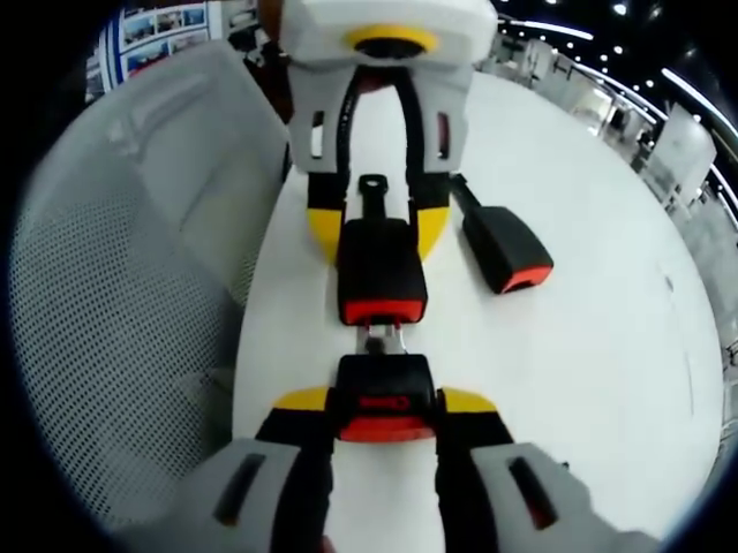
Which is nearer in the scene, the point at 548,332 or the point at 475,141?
the point at 548,332

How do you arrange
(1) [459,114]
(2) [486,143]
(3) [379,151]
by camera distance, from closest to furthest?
(1) [459,114], (3) [379,151], (2) [486,143]

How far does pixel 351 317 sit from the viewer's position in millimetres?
135

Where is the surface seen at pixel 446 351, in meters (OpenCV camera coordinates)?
(0.043, 0.043, 0.143)

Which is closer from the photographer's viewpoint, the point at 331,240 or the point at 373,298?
the point at 373,298

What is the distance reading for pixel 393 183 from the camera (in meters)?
0.228

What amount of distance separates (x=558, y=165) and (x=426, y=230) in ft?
1.236

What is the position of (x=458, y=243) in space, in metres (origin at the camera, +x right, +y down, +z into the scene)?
(0.066, -0.032, 0.189)

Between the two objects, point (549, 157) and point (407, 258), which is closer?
point (407, 258)

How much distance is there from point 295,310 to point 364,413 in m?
0.083

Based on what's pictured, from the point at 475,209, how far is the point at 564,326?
0.121 metres

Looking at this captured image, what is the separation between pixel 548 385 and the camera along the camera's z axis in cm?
12.8

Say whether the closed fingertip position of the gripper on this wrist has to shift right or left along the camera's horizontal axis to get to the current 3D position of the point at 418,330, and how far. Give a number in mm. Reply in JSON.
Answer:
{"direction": "right", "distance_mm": 22}

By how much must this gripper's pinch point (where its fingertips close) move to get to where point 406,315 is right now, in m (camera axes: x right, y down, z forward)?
(0.013, -0.043, 0.012)

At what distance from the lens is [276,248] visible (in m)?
0.181

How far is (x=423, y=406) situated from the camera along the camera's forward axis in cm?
10.3

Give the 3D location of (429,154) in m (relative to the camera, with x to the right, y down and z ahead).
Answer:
(0.028, -0.069, 0.117)

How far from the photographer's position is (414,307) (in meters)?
0.132

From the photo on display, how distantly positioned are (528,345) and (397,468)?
11.9 centimetres

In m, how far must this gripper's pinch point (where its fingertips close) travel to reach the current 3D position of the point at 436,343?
0.045

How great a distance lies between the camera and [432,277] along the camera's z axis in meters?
0.171

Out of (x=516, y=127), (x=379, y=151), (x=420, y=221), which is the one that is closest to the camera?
(x=420, y=221)

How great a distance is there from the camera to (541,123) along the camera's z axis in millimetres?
459

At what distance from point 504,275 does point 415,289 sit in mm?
65

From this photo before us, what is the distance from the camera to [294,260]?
17.4cm

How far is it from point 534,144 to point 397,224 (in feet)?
1.343

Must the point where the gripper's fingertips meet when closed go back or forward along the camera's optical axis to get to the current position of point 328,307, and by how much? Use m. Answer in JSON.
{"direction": "forward", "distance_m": 0.031}
